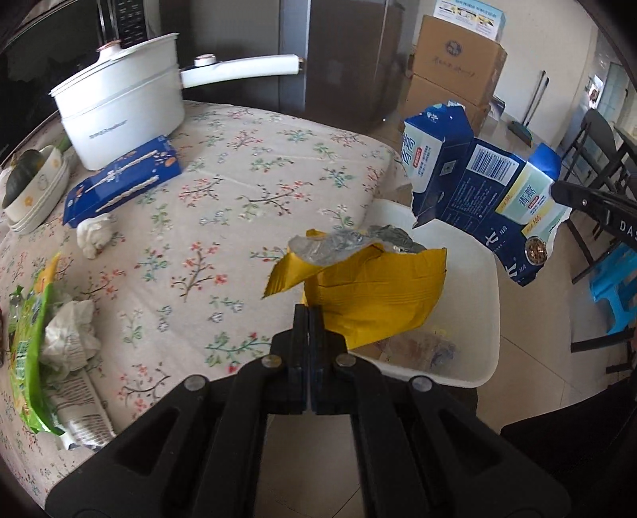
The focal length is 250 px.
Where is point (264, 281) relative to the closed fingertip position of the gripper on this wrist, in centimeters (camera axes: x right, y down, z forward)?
(-3.5, -1.0, 6.5)

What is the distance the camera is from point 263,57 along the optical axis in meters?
0.31

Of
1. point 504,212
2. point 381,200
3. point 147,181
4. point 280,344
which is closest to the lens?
point 280,344

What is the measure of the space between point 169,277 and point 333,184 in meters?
0.20

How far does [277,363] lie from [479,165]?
0.692 feet

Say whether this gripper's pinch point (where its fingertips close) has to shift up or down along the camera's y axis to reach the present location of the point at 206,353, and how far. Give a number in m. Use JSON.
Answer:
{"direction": "down", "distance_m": 0.041}

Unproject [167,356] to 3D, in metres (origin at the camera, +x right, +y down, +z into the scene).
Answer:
(-0.108, 0.081, 0.153)

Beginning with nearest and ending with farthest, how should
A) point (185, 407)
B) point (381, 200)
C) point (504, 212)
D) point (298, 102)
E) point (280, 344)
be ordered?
point (185, 407)
point (280, 344)
point (504, 212)
point (381, 200)
point (298, 102)

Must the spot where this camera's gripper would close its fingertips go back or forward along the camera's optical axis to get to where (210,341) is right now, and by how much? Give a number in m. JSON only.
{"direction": "forward", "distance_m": 0.034}

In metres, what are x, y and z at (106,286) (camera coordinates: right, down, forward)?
(-0.198, 0.035, 0.179)

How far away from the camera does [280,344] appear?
92mm

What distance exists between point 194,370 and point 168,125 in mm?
354

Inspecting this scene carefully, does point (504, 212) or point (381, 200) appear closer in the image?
point (504, 212)

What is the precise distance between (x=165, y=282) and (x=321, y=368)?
17.3 cm

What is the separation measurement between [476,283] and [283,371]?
352 mm

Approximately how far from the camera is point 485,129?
1.28m

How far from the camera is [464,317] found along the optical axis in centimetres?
31.3

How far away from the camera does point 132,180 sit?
233 mm

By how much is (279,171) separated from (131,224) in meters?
0.19

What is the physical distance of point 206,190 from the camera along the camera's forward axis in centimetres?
25.6

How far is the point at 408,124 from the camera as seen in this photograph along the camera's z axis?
0.16 m

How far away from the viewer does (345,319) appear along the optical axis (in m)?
0.13

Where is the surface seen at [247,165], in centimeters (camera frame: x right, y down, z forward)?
(-7.5, -10.4, 28.3)

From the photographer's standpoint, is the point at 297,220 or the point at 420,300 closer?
the point at 420,300

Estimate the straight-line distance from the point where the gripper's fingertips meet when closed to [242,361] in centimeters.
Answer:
6.9

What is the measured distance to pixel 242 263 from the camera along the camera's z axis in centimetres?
20.4
